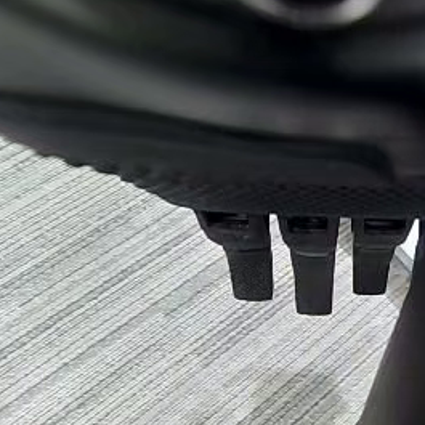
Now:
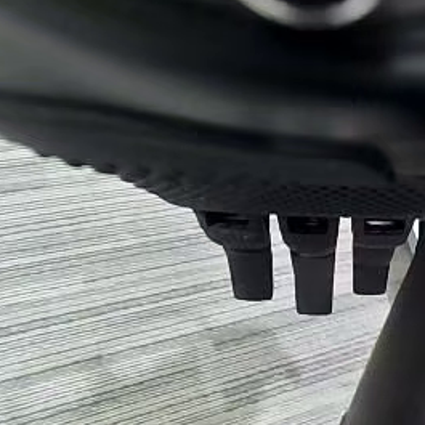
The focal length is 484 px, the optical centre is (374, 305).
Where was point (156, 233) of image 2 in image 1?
[67, 235]
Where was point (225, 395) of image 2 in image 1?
[196, 352]
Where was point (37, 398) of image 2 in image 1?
[25, 420]
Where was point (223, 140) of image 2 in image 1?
on the gripper
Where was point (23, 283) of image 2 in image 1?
out of view
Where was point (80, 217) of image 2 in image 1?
out of view
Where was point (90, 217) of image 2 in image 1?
out of view
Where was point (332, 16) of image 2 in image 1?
on the gripper
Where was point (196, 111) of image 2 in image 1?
on the gripper
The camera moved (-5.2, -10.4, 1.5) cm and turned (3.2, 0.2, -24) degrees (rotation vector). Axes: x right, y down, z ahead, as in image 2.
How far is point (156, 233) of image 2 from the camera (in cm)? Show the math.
Same point in image 1: (67, 235)
Lens distortion: small
Without the rotation = (67, 235) rotated by (-3.2, -0.2, 24) degrees = (118, 144)
Disparity in y = 144 − 233 = -89 px
Pixels from centre = 144 − 305 = -161 px
Depth = (focal length × move down − pixels from centre × move ahead) ÷ disparity = (484 × (-10.4) − (-161) × 1.5) ÷ (-89) = (-5033.6 − (-241.5)) ÷ (-89) = -4792.1 ÷ (-89) = 53.8 cm
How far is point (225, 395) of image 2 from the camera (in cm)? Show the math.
Same point in image 1: (196, 352)
Lens distortion: small
Without the rotation = (196, 352) rotated by (-3.2, -0.2, 24) degrees = (184, 301)
Disparity in y = 301 − 395 = -94 px
Pixels from centre = 301 − 305 = -4 px
Depth = (focal length × move down − pixels from centre × move ahead) ÷ disparity = (484 × (-10.4) − (-4) × 1.5) ÷ (-94) = (-5033.6 − (-6)) ÷ (-94) = -5027.6 ÷ (-94) = 53.5 cm
